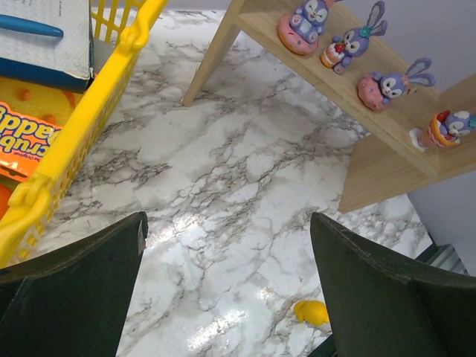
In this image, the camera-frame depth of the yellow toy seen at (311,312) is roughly 46.5 centimetres.
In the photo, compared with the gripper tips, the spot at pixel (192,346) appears lower.
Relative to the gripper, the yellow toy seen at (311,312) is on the right.
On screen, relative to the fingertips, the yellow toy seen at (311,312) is lower.
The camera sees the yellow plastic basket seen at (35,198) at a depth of 17.4 centimetres.
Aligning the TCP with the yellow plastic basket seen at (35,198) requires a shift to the left.
